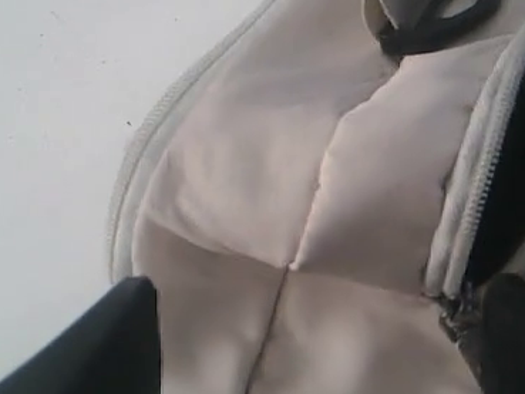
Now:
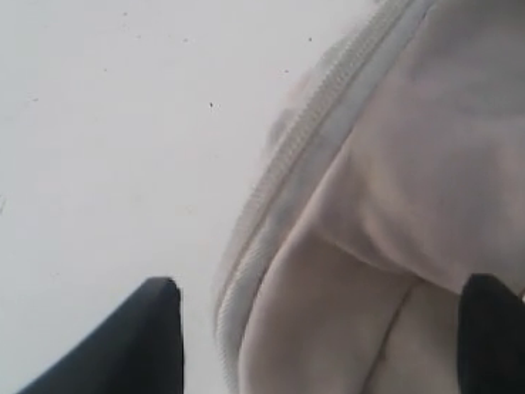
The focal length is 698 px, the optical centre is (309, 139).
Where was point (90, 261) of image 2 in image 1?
[2, 275]
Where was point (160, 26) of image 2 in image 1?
[76, 48]
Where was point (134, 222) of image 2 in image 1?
[48, 237]
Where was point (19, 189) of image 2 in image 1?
out of view
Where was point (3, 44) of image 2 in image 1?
out of view
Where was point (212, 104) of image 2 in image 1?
[129, 124]
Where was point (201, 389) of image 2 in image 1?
hidden
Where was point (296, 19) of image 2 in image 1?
[211, 45]
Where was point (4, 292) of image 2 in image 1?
out of view
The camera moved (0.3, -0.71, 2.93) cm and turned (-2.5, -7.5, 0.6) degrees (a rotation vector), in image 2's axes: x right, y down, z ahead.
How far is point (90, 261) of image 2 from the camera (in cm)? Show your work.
In image 1: (2, 275)
Lens distortion: small
Corrected for the turn = (2, 275) rotated by (2.5, 7.5, -0.6) degrees = (109, 241)
Parallax in y = 241 - 261 = -20 px
Pixels from centre = 241 - 139 = 102 px
Depth = (focal length × move down - pixels from centre × move ahead) / parallax = (698 × (-0.71) - 102 × 2.93) / (-20) = (-495.58 - 298.86) / (-20) = -794.44 / (-20) = 39.7 cm
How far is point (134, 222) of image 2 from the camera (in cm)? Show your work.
In image 1: (48, 237)
Lens distortion: small
Corrected for the turn = (48, 237) rotated by (2.5, 7.5, -0.6) degrees = (150, 205)
Parallax in y = 205 - 222 = -17 px
Pixels from centre = 205 - 139 = 66 px
Depth = (focal length × move down - pixels from centre × move ahead) / parallax = (698 × (-0.71) - 66 × 2.93) / (-17) = (-495.58 - 193.38) / (-17) = -688.96 / (-17) = 40.5 cm
